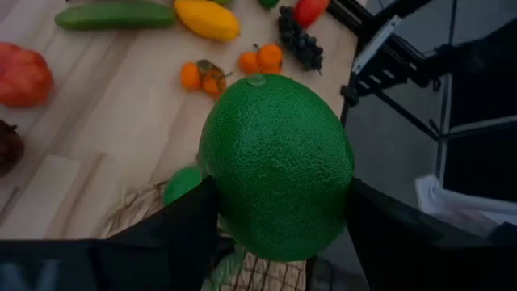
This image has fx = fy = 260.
With 20 in more along my pointing direction, would I still be short of the round green toy lime @ (186, 179)? Answer in JSON. -> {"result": false}
In the end effector's frame, what is the left/right and up/down move toward the cucumber @ (121, 14) (inches)? Answer in JSON. Positive means right and down. -> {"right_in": -8.7, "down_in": -4.3}
lateral delta fingertips to the round green toy lime @ (186, 179)
[inches] Answer in JSON. Positive means right. -> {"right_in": -4.6}
